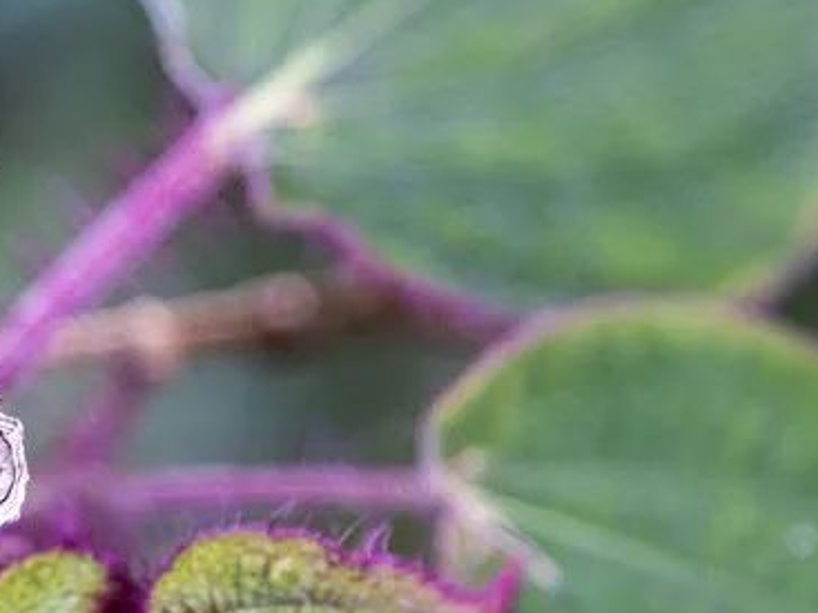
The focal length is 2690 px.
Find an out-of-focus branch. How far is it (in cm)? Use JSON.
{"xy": [224, 322], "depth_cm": 14.6}
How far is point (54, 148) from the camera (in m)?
0.195
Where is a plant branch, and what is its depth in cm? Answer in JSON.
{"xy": [255, 487], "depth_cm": 11.3}
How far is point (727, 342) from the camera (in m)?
0.121
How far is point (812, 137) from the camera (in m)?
0.129
